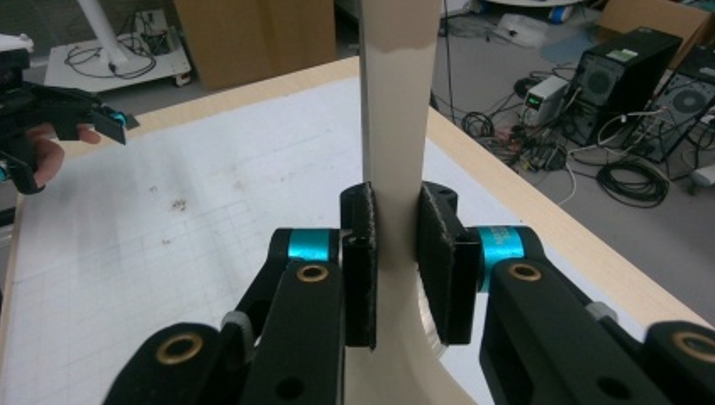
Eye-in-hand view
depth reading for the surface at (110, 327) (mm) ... 335
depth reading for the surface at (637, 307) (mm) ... 337
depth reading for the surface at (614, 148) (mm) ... 1504
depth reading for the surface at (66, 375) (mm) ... 307
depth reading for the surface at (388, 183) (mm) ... 98
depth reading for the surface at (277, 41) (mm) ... 1876
